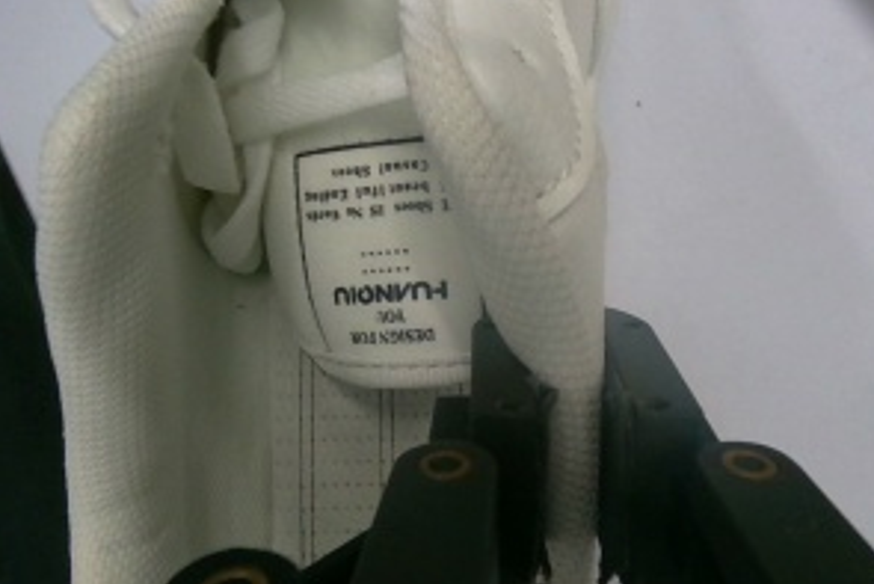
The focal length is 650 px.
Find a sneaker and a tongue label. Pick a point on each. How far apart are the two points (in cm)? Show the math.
Sneaker: pixel (324, 173), depth ≈ 13.0 cm
Tongue label: pixel (392, 292), depth ≈ 12.1 cm
Offset in the image plane ≈ 2.9 cm
Depth offset = 13.0 - 12.1 = 0.9 cm
Total distance = √(offset in the image plane² + depth offset²) = √(2.9² + 0.9²) = 3.0 cm
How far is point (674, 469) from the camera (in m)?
0.077
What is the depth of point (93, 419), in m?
0.092
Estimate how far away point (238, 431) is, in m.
0.137
